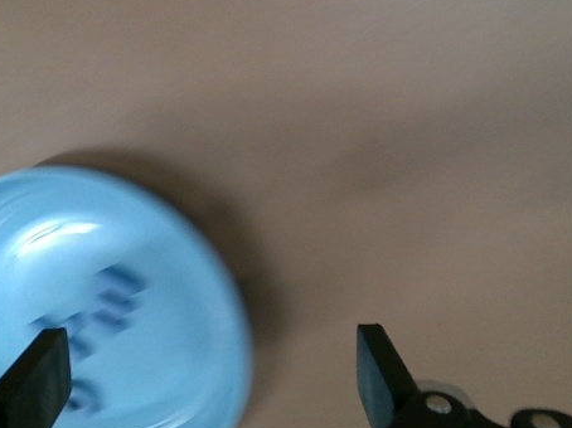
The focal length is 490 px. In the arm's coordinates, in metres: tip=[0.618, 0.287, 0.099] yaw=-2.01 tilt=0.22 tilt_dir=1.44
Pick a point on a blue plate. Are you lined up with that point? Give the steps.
Blue plate: pixel (69, 247)
Going straight down, the gripper lands at: (265, 231)
Offset right in the picture: about -0.111 m
Offset up in the picture: about -0.013 m
Picture right, in the arm's axes = (cos(yaw), sin(yaw)) = (cos(-2.01), sin(-2.01)) = (-0.425, -0.905)
Picture up, in the arm's axes = (-sin(yaw), cos(yaw)) = (0.905, -0.425)
Move = offset right * picture right + offset up * picture up = -0.111 * (-0.425, -0.905) + (-0.013) * (0.905, -0.425) = (0.035, 0.106) m
New position = tip + move = (0.618, 0.287) + (0.035, 0.106) = (0.653, 0.393) m
Length of the move = sqrt(0.035^2 + 0.106^2) = 0.112 m
Lined up (within 0.02 m)? 0.112 >= 0.02, so no
